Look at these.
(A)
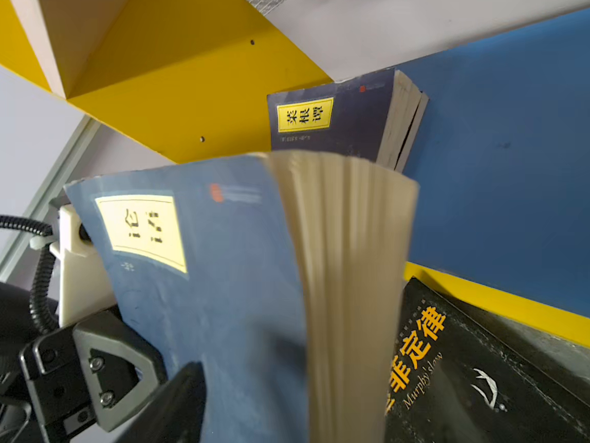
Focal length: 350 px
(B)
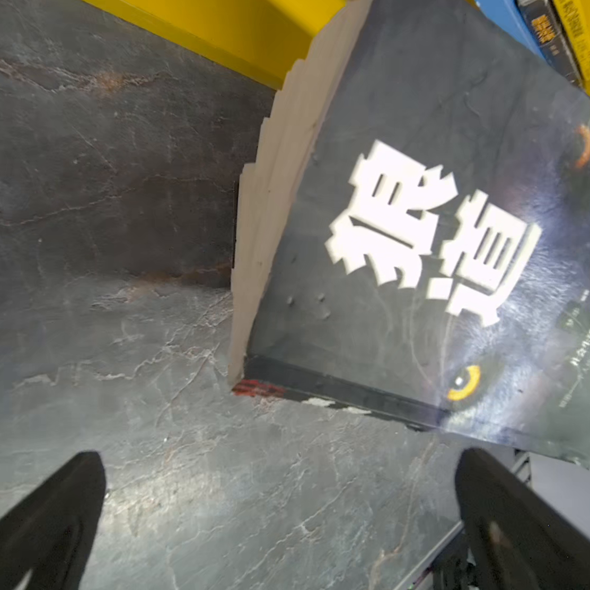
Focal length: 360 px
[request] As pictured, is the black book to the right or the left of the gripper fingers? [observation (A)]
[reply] right
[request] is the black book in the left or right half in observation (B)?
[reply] right
